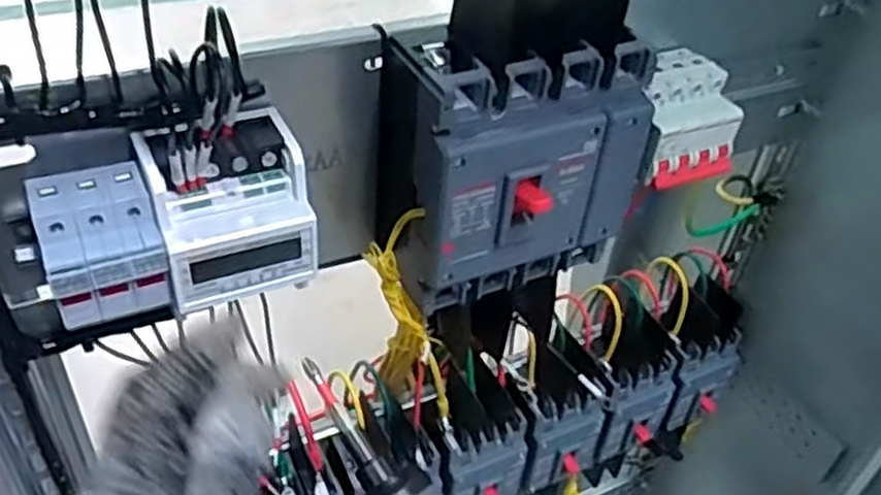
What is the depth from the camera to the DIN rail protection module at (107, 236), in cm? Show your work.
Opposite edges: (82, 169), (120, 318)
True span across the view ≈ 7.6 cm
Span in the image = sqrt((120 - 82)^2 + (318 - 169)^2) = 154 px
Focal length ≈ 780 px
Depth = focal length * true span / span in the image = 780 * 7.6 / 154 = 38.5 cm
